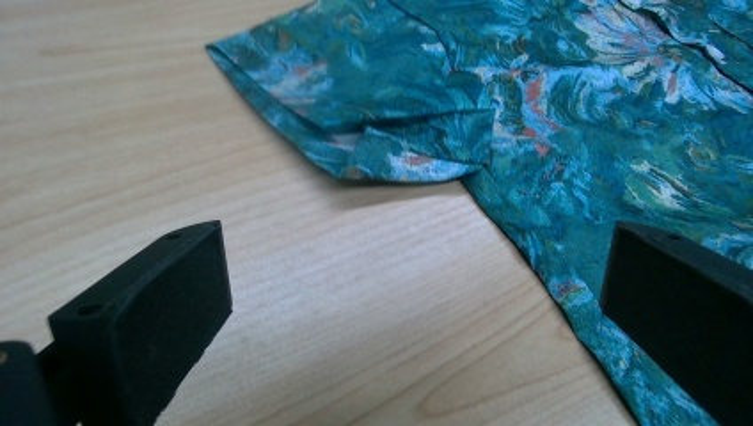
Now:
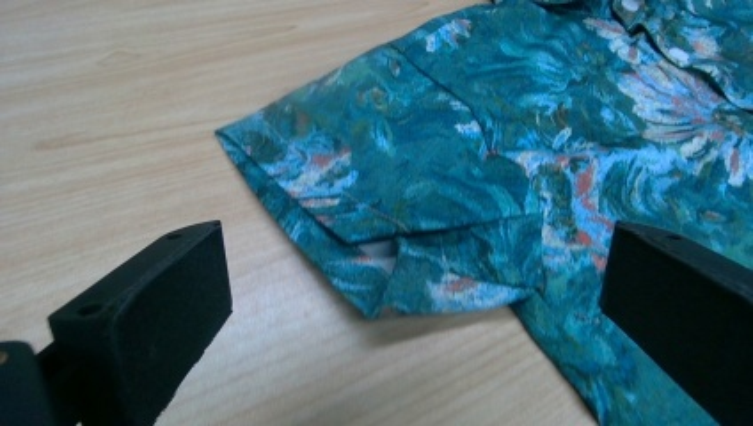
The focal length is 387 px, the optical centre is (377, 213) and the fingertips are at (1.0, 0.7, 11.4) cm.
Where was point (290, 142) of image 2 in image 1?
[273, 56]
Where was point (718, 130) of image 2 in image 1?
[658, 57]
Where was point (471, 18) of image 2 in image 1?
out of view
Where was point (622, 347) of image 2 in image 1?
[557, 214]
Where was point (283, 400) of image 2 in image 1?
[261, 244]
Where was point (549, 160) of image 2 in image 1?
[503, 71]
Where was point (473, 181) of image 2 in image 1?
[435, 88]
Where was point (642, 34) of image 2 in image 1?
out of view
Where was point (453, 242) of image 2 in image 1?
[414, 133]
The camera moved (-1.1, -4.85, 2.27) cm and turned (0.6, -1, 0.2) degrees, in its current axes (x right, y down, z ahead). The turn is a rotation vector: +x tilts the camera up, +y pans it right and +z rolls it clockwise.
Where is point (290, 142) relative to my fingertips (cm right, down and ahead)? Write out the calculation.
In image 1: (273, 56)
Lens distortion: small
Without the rotation = (273, 56) rotated by (-0.6, 1, -0.2) degrees = (280, 62)
Disparity in y = 62 - 142 = -80 px
Pixels from centre = 62 - 213 = -151 px
Depth = (focal length * move down - pixels from centre * move ahead) / disparity = (387 * (-4.85) - (-151) * 2.27) / (-80) = (-1876.95 - (-342.77)) / (-80) = -1534.18 / (-80) = 19.2 cm
Right of the camera = (x - centre x) * depth / focal length = (290 - 377) * 19.2 / 387 = -4.3 cm
Down from the camera = (y - centre y) * depth / focal length = (142 - 213) * 19.2 / 387 = -3.5 cm
Offset = (right, down, depth) - fingertips = (-4.3, -3.5, 19.2) - (1.0, 0.7, 11.4) = (-5.3, -4.2, 7.8) cm
Is that point where the fingertips would close? no
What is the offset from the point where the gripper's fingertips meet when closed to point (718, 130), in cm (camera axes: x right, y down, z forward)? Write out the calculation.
In image 1: (658, 57)
Lens distortion: small
Without the rotation = (658, 57) rotated by (-0.6, 1, -0.2) degrees = (667, 59)
Disparity in y = 59 - 130 = -71 px
Pixels from centre = 59 - 213 = -154 px
Depth = (focal length * move down - pixels from centre * move ahead) / disparity = (387 * (-4.85) - (-154) * 2.27) / (-71) = (-1876.95 - (-349.58)) / (-71) = -1527.37 / (-71) = 21.5 cm
Right of the camera: about 19.2 cm
Down from the camera: about -4.7 cm
Offset = (right, down, depth) - fingertips = (19.2, -4.7, 21.5) - (1.0, 0.7, 11.4) = (18.2, -5.4, 10.1) cm
Is that point where the fingertips would close? no
